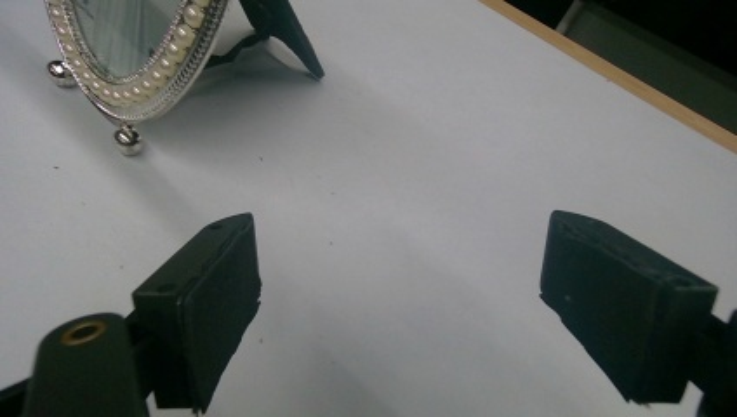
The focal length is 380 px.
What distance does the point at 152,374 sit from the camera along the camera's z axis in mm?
63

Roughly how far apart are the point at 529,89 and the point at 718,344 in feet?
0.923

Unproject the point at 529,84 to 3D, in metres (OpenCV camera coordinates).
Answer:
(0.133, -0.102, 0.311)

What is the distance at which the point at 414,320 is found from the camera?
6.27 inches

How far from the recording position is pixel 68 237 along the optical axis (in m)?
0.143

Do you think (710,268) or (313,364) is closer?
(313,364)

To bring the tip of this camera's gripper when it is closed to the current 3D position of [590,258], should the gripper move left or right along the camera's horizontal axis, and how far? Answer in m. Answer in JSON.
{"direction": "right", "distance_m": 0.037}

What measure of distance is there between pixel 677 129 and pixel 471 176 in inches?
9.66

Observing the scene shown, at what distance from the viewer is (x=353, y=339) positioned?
14.8cm

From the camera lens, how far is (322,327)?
148mm

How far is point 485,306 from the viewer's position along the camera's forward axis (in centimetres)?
17.3

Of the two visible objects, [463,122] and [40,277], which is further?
[463,122]

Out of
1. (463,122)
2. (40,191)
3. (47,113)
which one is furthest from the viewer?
(463,122)

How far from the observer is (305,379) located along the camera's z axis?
0.135 metres

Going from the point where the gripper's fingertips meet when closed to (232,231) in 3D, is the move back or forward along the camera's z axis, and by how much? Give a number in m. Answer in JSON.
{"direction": "back", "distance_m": 0.029}

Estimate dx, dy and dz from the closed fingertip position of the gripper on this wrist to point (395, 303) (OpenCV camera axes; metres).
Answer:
(0.003, 0.034, 0.050)

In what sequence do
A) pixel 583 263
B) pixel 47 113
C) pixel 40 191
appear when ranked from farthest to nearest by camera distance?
pixel 47 113 → pixel 40 191 → pixel 583 263

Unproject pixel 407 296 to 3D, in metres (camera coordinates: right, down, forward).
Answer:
(0.017, 0.039, 0.165)

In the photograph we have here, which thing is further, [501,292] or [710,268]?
[710,268]

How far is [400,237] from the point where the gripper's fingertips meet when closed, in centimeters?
7.2

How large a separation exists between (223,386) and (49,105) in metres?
0.156

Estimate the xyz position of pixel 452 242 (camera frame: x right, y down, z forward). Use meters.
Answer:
(0.043, 0.017, 0.190)

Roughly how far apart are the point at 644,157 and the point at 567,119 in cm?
6.5

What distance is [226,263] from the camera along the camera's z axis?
76 millimetres

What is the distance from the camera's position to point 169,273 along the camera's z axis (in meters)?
0.067

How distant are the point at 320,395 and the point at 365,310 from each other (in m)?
0.037

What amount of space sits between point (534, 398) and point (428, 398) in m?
0.046
